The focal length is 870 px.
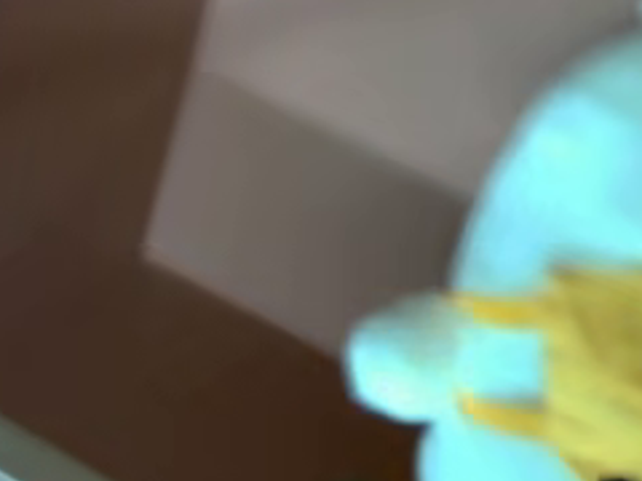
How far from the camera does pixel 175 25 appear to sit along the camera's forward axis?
0.227m

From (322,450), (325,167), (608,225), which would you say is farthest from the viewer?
(325,167)

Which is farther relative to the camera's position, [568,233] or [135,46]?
[135,46]

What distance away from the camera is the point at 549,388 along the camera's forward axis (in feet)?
0.470

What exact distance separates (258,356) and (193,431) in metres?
0.040

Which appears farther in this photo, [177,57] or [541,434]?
[177,57]

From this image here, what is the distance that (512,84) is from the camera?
0.206m

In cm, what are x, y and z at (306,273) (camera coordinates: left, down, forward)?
(0.3, 0.9, 24.7)

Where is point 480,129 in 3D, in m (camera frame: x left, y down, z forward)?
(-0.040, -0.028, 0.213)

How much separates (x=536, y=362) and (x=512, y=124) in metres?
0.082

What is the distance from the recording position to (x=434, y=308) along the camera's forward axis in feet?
0.526

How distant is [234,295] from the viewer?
0.850 feet

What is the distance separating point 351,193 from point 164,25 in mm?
63

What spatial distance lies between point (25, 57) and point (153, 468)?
8.9 centimetres

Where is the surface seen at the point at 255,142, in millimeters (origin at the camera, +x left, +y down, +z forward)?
(17, -27, 242)

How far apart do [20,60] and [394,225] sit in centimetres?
9.7

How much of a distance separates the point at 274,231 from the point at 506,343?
4.39 inches

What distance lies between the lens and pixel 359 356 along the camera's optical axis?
165 mm

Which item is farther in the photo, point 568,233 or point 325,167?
point 325,167

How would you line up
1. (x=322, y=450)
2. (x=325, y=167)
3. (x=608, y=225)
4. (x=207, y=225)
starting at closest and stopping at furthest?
(x=608, y=225) → (x=322, y=450) → (x=325, y=167) → (x=207, y=225)

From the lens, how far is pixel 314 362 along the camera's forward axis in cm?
25.0

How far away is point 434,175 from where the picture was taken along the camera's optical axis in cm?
22.2

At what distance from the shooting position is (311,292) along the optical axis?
248mm
